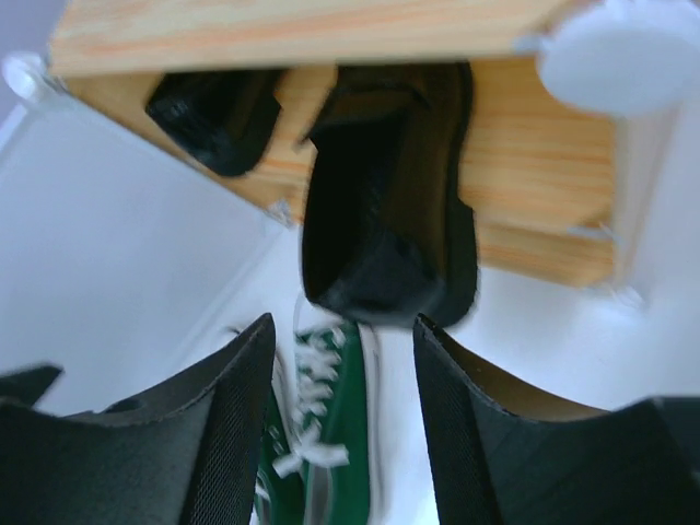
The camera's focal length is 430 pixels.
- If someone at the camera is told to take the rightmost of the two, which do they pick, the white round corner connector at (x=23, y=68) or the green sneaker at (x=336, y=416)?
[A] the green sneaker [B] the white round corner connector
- A
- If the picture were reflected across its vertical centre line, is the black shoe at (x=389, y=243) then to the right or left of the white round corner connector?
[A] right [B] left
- B
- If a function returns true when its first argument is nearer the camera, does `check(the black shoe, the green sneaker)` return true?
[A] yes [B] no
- A
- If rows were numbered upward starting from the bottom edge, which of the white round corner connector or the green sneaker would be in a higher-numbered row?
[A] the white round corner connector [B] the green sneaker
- A
